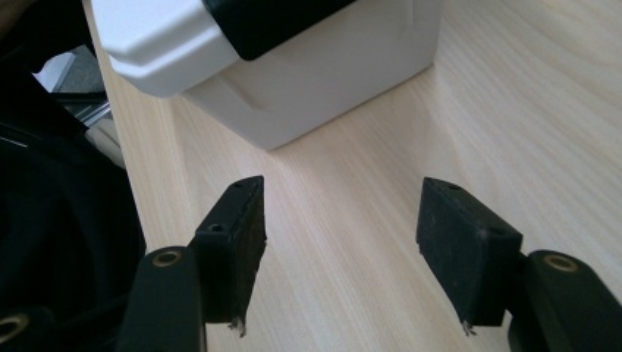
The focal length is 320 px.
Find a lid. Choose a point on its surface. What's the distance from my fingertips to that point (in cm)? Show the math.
Where the fingertips would meet: pixel (335, 194), depth ≈ 11.2 cm
Lid: pixel (167, 47), depth ≈ 13.5 cm
Forward = object depth - fingertip depth = 13.5 - 11.2 = 2.3 cm
Right of the fingertips ≈ -6.9 cm
Down from the fingertips ≈ -6.1 cm
Distance = √(forward² + right² + down²) = √(2.3² + (-6.9)² + (-6.1)²) = 9.5 cm
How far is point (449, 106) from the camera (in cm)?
23.3
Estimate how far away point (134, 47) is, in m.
0.132
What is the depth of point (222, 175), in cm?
27.5
